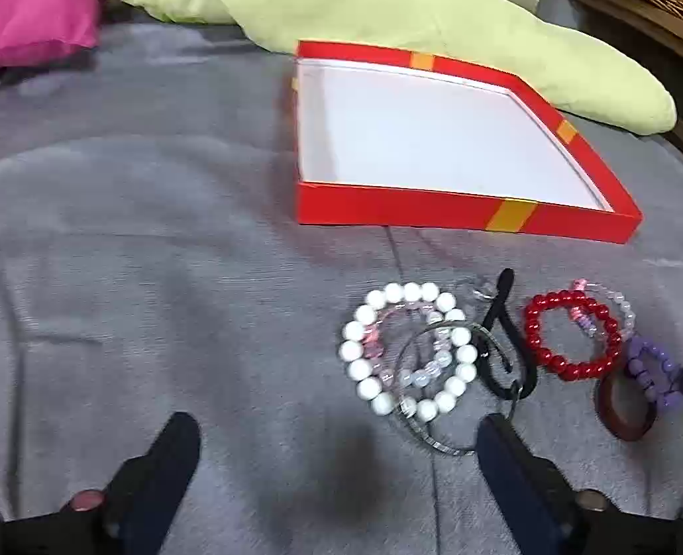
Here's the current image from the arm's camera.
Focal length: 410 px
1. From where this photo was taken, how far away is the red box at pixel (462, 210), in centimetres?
Roughly 23.7 centimetres.
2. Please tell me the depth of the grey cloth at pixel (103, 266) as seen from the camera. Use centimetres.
19.2 centimetres or so.
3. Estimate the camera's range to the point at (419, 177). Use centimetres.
It's about 27.4 centimetres away.
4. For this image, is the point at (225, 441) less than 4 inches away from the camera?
no
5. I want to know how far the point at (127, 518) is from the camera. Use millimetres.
Looks like 58 millimetres.
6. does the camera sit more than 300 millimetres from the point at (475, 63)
yes
